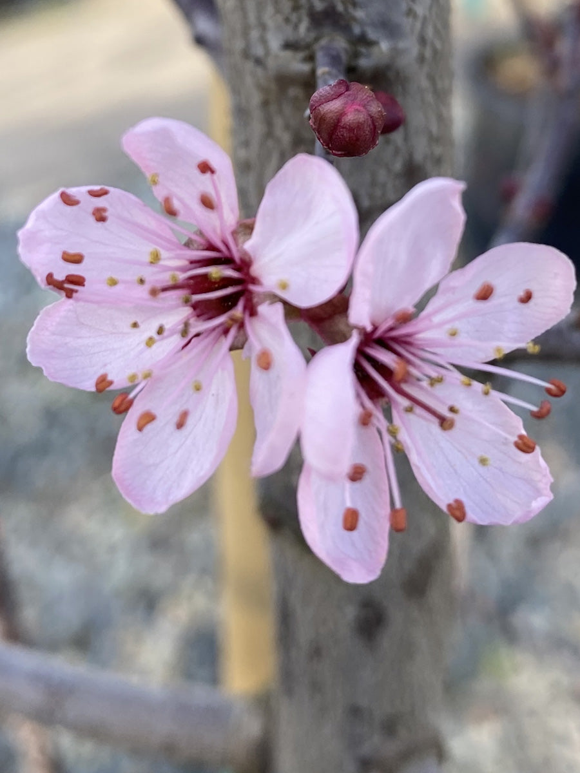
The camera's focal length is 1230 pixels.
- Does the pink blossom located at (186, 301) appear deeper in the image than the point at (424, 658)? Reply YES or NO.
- NO
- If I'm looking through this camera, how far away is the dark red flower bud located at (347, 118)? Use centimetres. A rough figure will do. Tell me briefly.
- I'd say 8 cm.
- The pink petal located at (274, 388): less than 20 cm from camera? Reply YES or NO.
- YES
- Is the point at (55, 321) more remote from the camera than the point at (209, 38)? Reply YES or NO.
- NO
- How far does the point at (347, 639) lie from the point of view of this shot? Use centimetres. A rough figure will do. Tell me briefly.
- It's roughly 12 cm from the lens.
